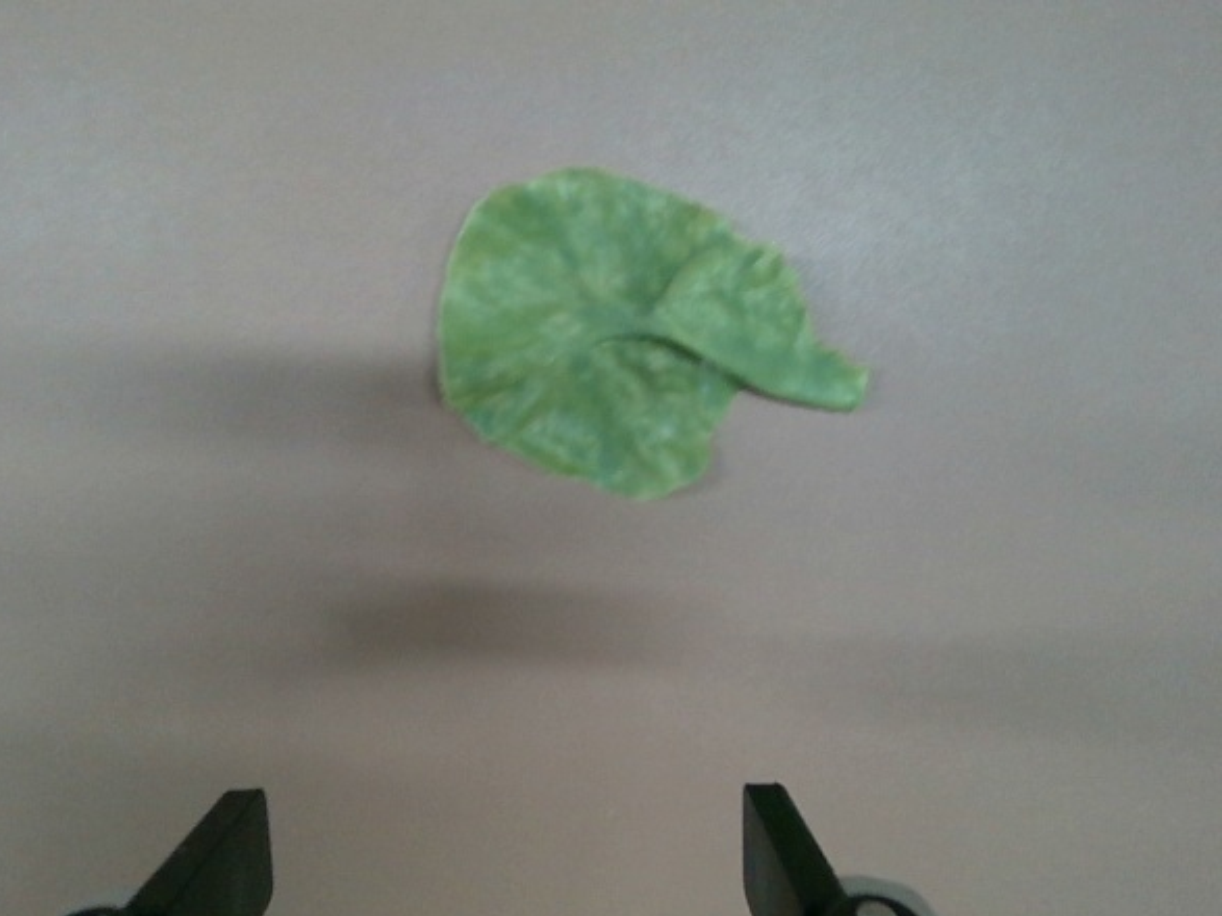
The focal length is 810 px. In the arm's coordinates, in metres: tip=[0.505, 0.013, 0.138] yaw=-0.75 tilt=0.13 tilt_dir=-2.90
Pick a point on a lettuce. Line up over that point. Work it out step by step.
Lettuce: at (619, 332)
Where the gripper would land: (555, 576)
Error right in the picture ~ 0.024 m
Error up in the picture ~ 0.089 m
Picture right, in the arm's axes = (cos(yaw), sin(yaw)) = (cos(-0.75), sin(-0.75)) = (0.732, -0.682)
Picture up, in the arm's axes = (-sin(yaw), cos(yaw)) = (0.682, 0.732)
Move = error right * picture right + error up * picture up = 0.024 * (0.732, -0.682) + 0.089 * (0.682, 0.732) = (0.078, 0.049) m
New position = tip + move = (0.505, 0.013) + (0.078, 0.049) = (0.583, 0.062) m
Distance to move = sqrt(0.078**2 + 0.049**2) = 0.092 m
Lined up already (within 0.02 m)? 0.092 >= 0.02, so no
